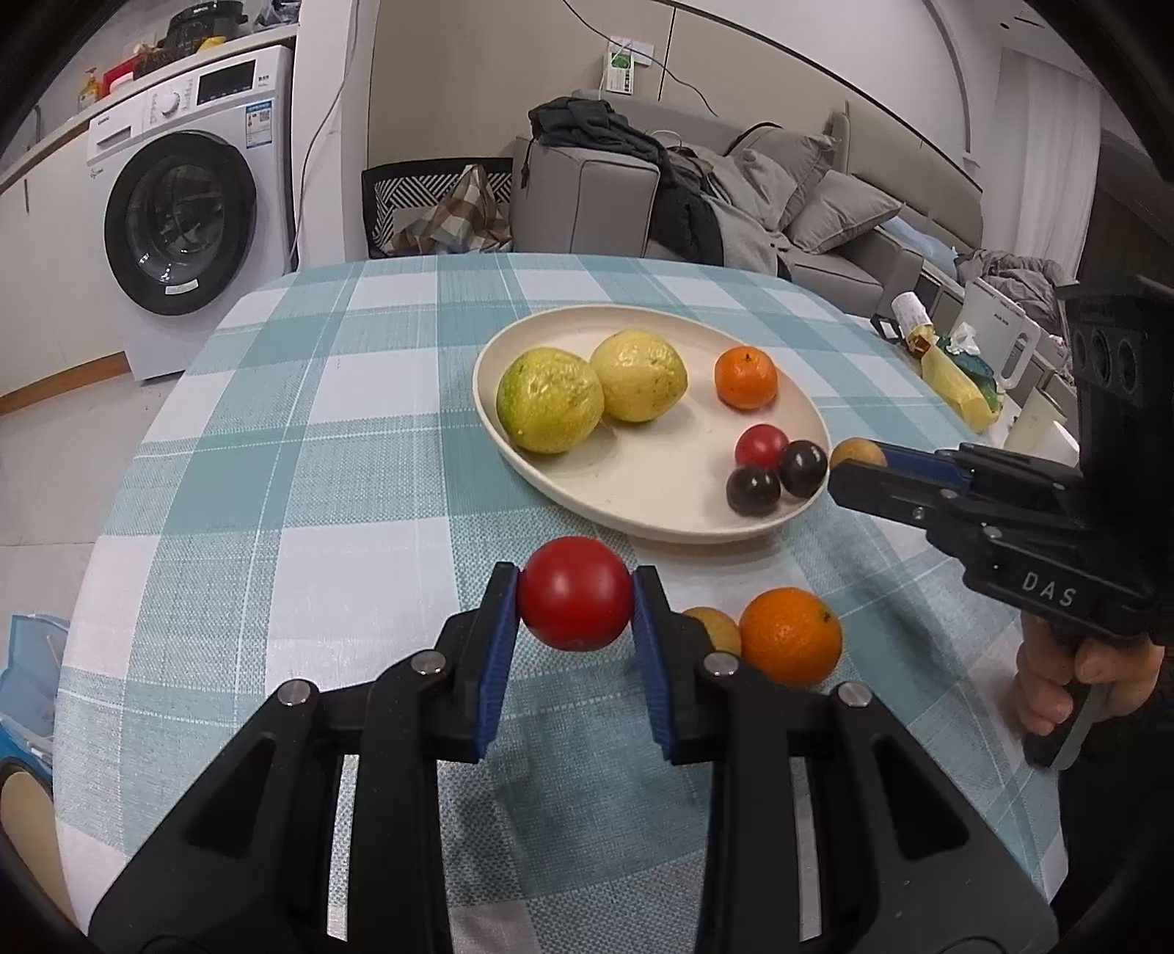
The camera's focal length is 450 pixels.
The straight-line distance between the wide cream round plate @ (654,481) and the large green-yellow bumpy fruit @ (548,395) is 7cm.
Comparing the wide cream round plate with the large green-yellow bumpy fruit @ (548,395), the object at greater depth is the wide cream round plate.
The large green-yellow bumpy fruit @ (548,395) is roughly 5cm across.
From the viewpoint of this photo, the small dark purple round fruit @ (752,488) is 19cm away.
